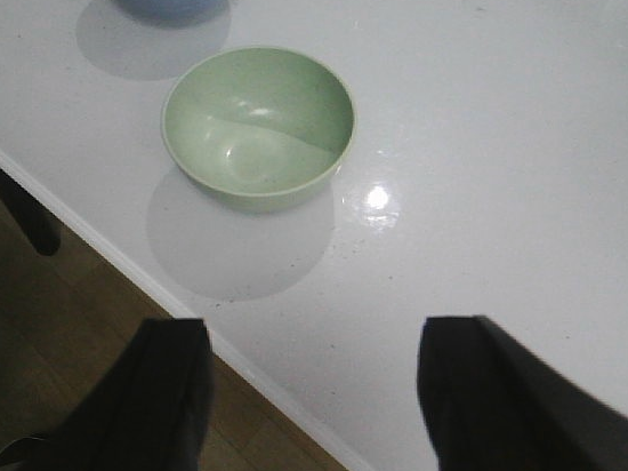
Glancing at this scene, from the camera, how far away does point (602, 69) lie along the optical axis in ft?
1.664

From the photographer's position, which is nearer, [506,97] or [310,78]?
[310,78]

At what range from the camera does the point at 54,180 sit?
0.416 meters

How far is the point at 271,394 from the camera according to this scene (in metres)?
0.351

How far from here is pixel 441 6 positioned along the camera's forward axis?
539mm

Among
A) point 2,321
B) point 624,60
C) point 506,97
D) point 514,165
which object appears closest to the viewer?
point 514,165

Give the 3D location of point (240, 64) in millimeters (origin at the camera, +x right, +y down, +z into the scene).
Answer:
(-55, -127, 412)

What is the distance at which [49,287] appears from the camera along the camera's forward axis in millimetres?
1184

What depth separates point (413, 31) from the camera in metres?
0.519

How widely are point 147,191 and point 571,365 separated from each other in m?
0.314

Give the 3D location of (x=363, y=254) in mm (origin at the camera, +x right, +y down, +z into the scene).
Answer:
(35, 13, 401)

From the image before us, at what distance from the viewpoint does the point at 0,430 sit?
3.436ft

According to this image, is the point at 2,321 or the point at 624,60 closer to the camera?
the point at 624,60

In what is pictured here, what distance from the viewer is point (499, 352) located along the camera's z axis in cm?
9.7

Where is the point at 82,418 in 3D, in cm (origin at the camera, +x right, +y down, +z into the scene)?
(-3.3, 2.6, 8.2)

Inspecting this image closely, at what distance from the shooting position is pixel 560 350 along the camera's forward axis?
0.377 meters

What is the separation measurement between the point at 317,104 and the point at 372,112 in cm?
6.6

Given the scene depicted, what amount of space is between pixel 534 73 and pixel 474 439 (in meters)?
0.485

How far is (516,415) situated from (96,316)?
118.4 centimetres

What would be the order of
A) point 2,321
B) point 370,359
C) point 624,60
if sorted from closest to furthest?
point 370,359 → point 624,60 → point 2,321

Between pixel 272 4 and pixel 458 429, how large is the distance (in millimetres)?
510

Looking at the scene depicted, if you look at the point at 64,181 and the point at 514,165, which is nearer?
the point at 64,181

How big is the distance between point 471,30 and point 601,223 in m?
0.217
